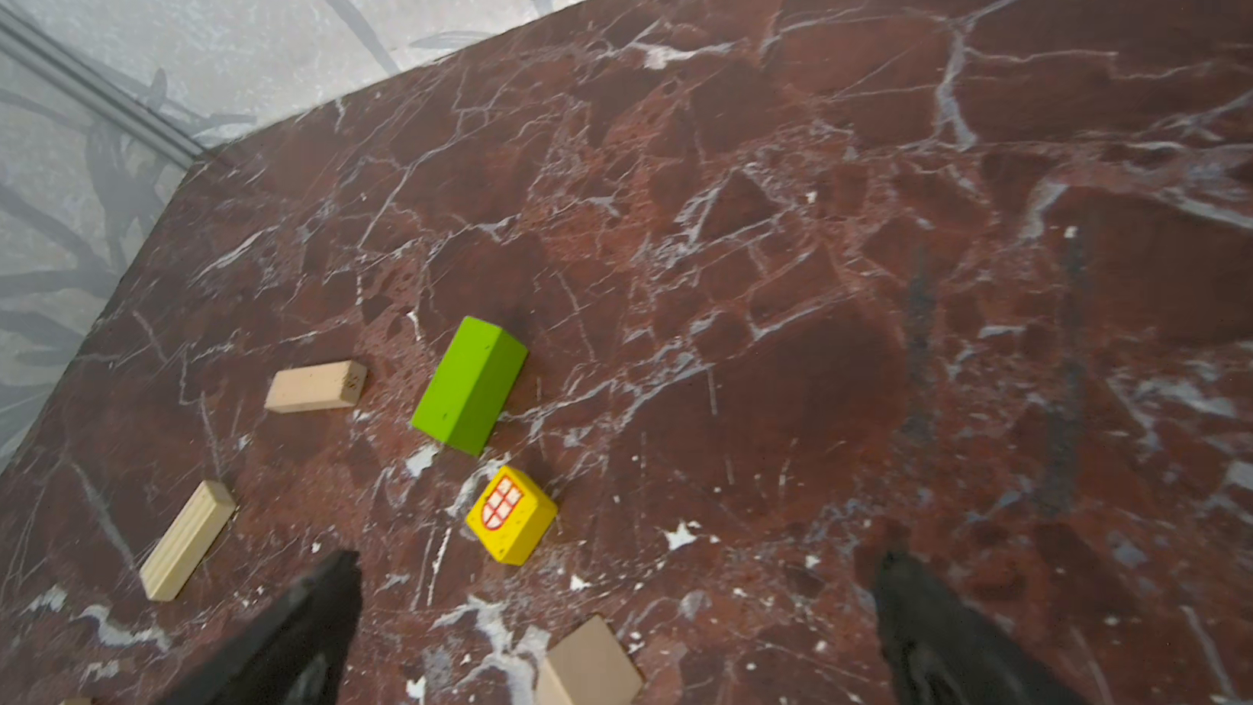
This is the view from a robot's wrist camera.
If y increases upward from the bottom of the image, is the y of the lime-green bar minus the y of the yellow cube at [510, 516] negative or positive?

Positive.

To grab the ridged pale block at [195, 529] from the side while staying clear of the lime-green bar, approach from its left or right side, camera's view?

Left.

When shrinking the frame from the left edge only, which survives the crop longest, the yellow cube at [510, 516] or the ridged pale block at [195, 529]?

The yellow cube.

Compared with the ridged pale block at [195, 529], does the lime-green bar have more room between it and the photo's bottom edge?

Yes.

